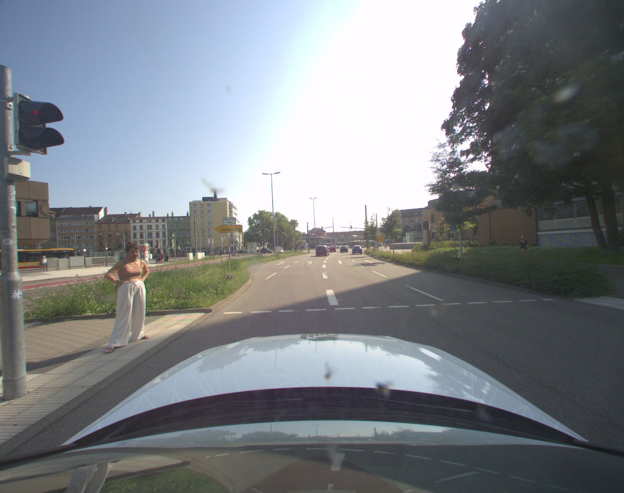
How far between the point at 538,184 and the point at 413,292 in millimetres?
15356

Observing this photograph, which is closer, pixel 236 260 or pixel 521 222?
pixel 236 260

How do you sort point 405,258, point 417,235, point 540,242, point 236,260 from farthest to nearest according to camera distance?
point 417,235 > point 540,242 > point 236,260 > point 405,258

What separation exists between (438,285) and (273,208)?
27.6m

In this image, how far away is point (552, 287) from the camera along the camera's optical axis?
255 inches

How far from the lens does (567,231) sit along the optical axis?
2238 centimetres

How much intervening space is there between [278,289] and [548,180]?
17.1m

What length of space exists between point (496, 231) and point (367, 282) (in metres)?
27.6

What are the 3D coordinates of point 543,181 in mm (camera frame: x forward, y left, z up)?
(13840, -13470, 3731)

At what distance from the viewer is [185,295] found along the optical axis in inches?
265

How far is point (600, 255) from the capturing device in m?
12.6

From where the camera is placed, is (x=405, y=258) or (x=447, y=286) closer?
(x=447, y=286)

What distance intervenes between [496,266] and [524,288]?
5.26 ft

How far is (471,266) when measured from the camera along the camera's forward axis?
976 cm

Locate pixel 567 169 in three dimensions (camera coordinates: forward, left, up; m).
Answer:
(9.83, -10.58, 3.15)

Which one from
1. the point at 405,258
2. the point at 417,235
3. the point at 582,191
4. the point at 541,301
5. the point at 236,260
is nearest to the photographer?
the point at 541,301

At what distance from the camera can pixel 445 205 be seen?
11.6 metres

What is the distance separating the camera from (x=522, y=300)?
611cm

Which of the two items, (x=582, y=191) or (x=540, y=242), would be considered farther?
(x=540, y=242)

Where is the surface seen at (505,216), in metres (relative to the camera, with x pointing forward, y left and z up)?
(27.54, -22.34, 3.37)

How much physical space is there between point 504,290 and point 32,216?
31344mm

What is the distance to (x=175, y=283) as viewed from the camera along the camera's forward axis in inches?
264

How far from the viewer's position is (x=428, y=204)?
12.4 meters
